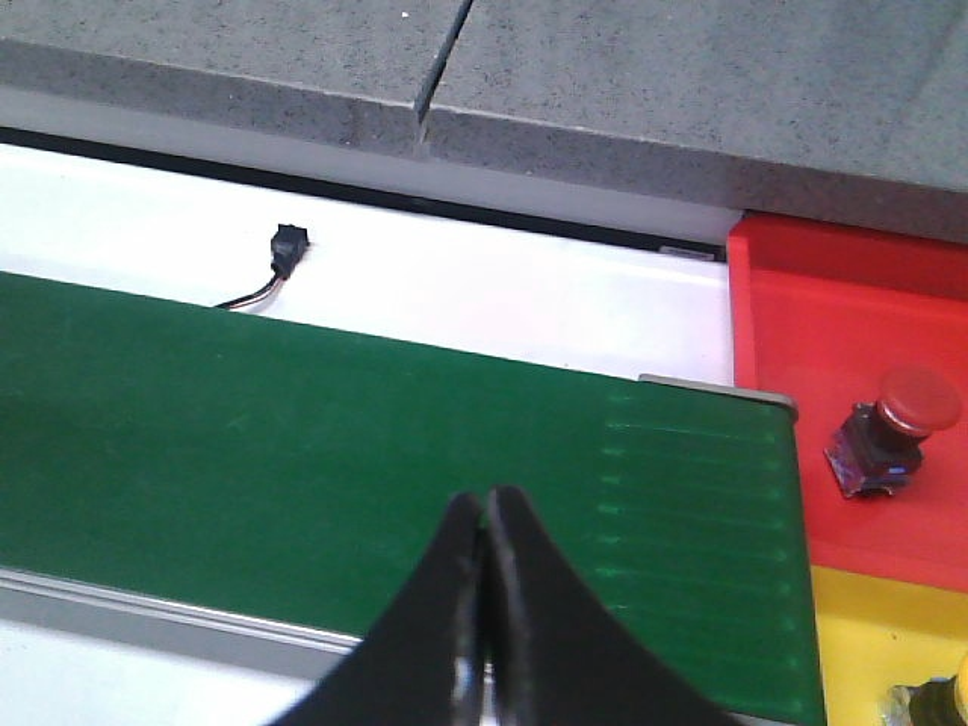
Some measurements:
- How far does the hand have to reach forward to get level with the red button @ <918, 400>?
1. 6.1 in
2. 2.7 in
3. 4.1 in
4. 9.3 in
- 4.
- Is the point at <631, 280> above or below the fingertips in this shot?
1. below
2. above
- 2.
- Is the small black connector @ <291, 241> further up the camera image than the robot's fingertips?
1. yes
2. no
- 1.
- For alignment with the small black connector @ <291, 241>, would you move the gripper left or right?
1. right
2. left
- 2.
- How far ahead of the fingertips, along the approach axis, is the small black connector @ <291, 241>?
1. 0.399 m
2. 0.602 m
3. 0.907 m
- 1.
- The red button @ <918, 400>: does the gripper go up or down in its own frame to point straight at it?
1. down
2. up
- 1.
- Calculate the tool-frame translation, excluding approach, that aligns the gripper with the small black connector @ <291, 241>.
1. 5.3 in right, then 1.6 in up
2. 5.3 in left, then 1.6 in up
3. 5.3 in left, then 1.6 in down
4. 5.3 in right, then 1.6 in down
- 3.
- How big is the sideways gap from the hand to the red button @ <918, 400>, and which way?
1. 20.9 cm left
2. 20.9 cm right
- 2.
